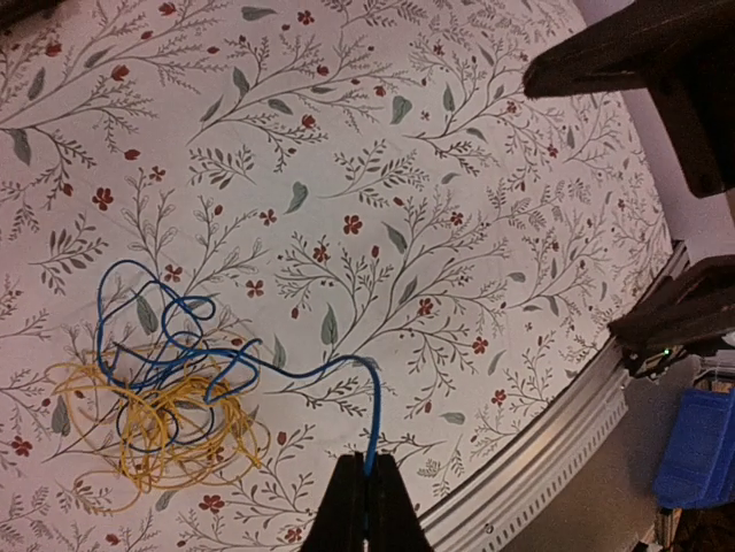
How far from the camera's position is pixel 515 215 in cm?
38.6

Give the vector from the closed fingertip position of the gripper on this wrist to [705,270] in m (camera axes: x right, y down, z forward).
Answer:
(0.125, -0.052, 0.012)

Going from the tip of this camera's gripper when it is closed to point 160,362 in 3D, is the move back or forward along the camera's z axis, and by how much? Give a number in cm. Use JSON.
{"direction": "forward", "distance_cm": 16.0}

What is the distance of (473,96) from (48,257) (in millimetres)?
417

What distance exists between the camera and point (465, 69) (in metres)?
0.374

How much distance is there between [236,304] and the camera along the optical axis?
279 millimetres

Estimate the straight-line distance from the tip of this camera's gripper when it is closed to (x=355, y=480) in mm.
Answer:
16

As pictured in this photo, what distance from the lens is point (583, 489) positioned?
429mm

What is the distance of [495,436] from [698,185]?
0.328 metres

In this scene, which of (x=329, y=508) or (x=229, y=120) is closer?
(x=329, y=508)

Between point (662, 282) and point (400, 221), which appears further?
point (662, 282)

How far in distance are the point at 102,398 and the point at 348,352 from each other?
19.8 centimetres

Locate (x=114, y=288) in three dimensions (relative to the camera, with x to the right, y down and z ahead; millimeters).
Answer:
(-180, 12, 244)

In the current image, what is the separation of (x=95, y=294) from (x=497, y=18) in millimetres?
519

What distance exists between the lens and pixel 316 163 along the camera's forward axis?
0.307 metres

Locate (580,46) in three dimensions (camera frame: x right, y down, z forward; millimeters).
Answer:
(54, -56, 76)

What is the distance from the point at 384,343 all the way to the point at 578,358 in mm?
267

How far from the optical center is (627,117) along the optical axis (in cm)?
51.0

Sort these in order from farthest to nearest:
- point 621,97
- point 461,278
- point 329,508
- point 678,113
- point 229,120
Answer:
point 621,97
point 461,278
point 229,120
point 678,113
point 329,508

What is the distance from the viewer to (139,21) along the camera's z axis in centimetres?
24.9

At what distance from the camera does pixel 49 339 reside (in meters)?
0.221

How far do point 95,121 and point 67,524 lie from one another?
0.326 meters

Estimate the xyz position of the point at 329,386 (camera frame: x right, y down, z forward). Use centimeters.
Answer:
(-2.8, 9.3, 30.3)

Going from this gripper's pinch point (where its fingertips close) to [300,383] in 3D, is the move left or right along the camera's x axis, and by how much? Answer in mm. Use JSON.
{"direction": "left", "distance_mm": 50}

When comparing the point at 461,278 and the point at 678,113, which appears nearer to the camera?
the point at 678,113

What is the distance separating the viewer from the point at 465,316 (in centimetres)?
35.6

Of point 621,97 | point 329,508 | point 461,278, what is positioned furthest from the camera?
point 621,97
